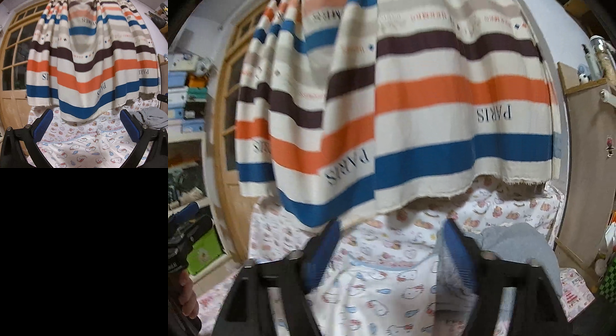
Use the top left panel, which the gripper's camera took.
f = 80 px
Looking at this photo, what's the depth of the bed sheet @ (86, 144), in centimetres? Approximately 31.4 centimetres.
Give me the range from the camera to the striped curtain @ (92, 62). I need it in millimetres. Approximately 442 millimetres.
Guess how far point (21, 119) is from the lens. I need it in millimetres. Approximately 619 millimetres.
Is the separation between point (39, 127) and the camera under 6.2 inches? Yes.
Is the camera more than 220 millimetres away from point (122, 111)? No.
